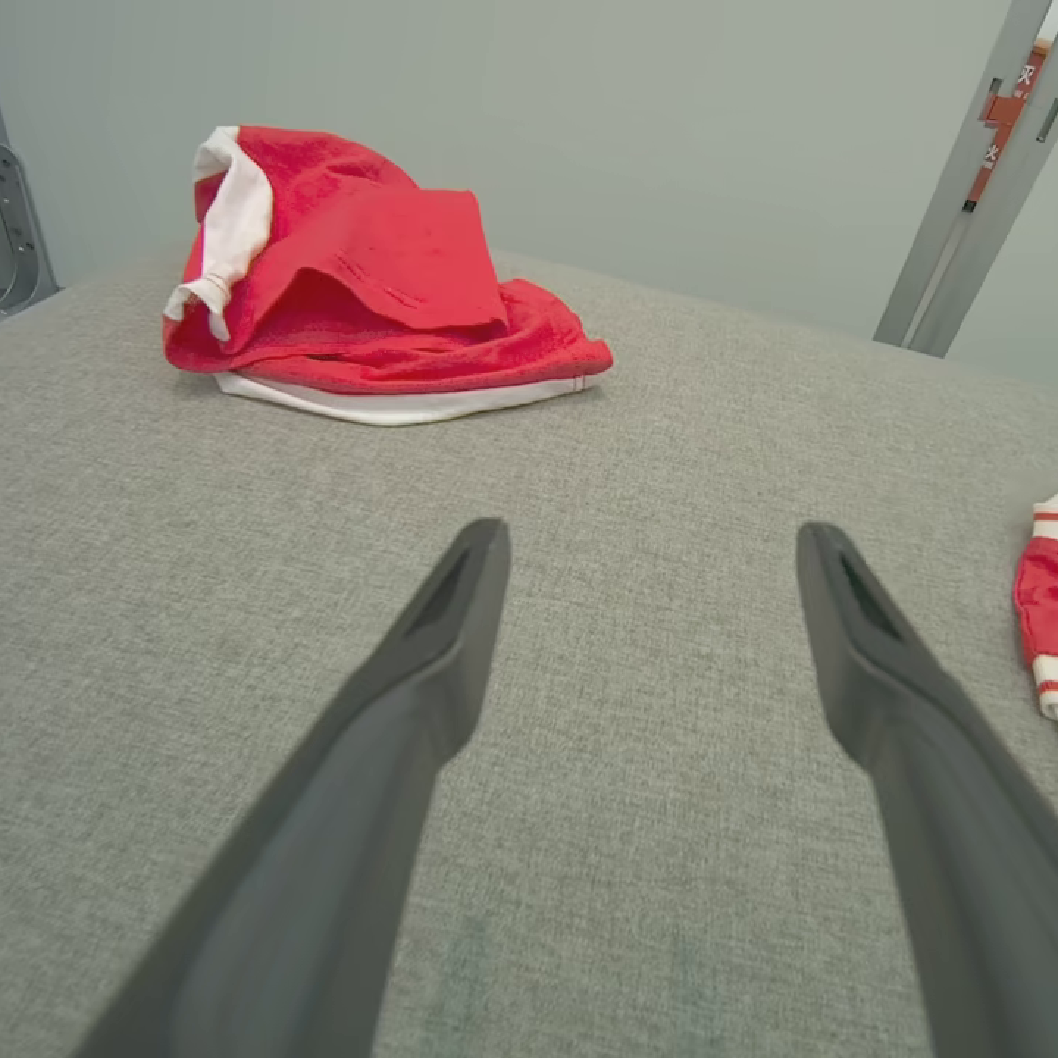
Question: Can you confirm whether the garment @ 340,299 is wider than 8cm? Answer yes or no.
Answer: Yes.

Question: Considering only horizontal position, should the garment @ 340,299 be moved right or left to be centred in the frame?
Answer: Right.

